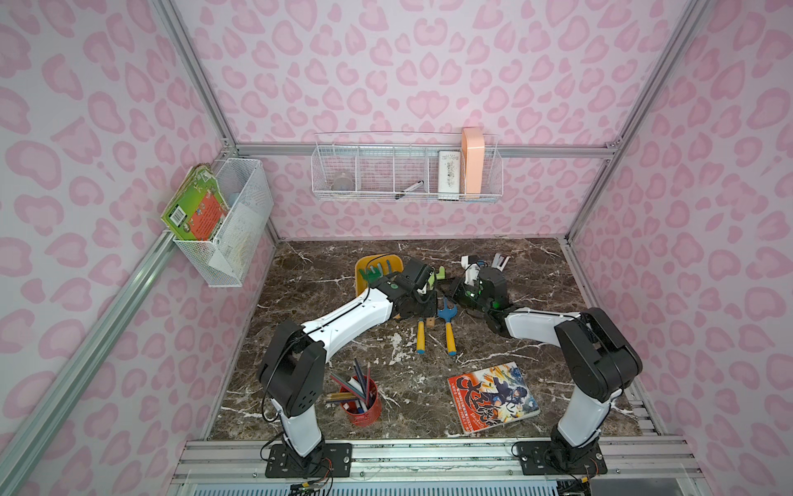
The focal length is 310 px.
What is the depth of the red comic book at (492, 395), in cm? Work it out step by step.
Physical size ≈ 22.0 cm
Edges: (454, 406), (529, 384)
Apparent size = sqrt((529 - 454)^2 + (406 - 384)^2) = 78 px
Depth = focal length * physical size / apparent size = 310 * 22.0 / 78 = 87.4 cm
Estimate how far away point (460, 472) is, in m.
0.74
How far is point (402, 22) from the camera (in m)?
0.75
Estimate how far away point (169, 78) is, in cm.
73.5
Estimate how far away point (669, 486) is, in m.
0.72
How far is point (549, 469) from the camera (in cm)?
72.8
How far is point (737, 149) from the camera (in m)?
0.65
